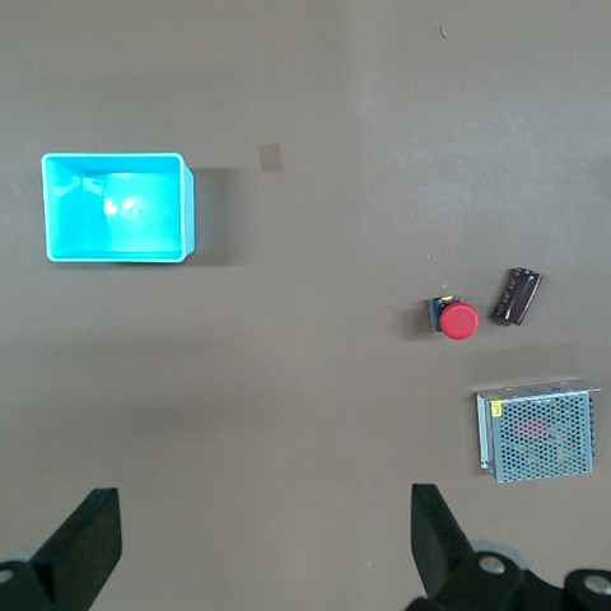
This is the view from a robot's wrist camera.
**Question:** Give me the depth of the red button. Round it. Write numbers in words.
**Answer:** Twenty inches.

**Question:** Determine whether the red button is narrower than 0.77 inches. (Y/N)
**Answer:** N.

